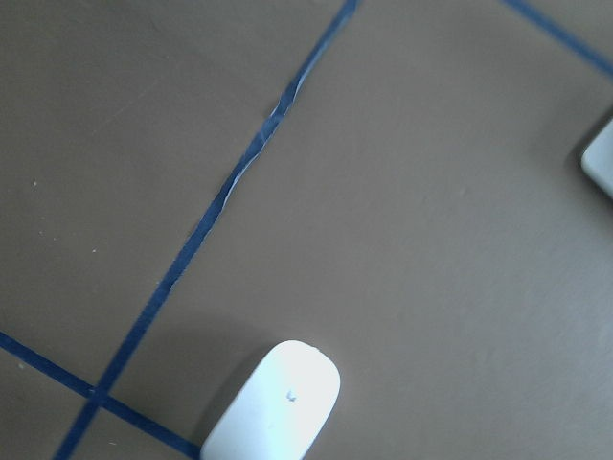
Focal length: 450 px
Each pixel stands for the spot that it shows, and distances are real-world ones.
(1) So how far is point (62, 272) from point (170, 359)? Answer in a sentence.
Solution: The 3D distance between point (62, 272) and point (170, 359) comes to 9 centimetres.
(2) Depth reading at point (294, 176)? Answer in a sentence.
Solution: The scene depth at point (294, 176) is 31 centimetres.
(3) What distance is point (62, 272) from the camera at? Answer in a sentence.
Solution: Seen from the camera, point (62, 272) lies at a depth of 30 centimetres.
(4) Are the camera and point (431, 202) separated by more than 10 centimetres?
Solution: Yes
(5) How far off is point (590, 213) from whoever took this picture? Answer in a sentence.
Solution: The estimated depth of point (590, 213) from the camera is 32 centimetres.
